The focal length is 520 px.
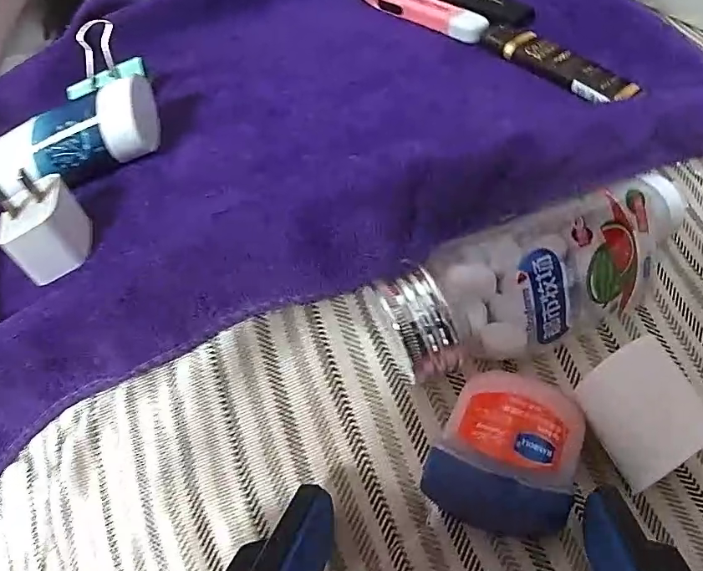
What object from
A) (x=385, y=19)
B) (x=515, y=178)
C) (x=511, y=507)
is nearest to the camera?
(x=511, y=507)

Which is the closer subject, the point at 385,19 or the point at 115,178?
the point at 115,178

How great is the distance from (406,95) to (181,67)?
5.04 inches

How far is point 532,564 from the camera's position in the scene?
107mm

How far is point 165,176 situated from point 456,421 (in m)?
0.151

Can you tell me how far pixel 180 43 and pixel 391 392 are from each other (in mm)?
236

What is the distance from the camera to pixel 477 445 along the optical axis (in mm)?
109

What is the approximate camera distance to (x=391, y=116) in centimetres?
19.8

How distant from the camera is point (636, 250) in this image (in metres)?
0.124

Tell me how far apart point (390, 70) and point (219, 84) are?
0.267 ft

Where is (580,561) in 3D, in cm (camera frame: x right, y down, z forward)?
(5.5, 6.8, 10.4)

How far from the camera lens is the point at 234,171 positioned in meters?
0.191

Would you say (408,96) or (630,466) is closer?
(630,466)

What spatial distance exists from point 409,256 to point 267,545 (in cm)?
9.4

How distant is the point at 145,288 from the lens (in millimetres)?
132

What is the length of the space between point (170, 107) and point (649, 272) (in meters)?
0.214

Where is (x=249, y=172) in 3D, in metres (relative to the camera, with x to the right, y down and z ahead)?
(-0.039, -0.043, 0.189)

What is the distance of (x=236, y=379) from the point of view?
14.8 cm

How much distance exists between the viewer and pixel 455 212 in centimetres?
14.9

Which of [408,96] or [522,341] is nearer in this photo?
[522,341]

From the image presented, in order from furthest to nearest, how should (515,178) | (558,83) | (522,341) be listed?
(558,83) > (515,178) > (522,341)

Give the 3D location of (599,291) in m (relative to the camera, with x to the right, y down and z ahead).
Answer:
(0.066, 0.000, 0.125)

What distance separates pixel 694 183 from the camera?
169 mm
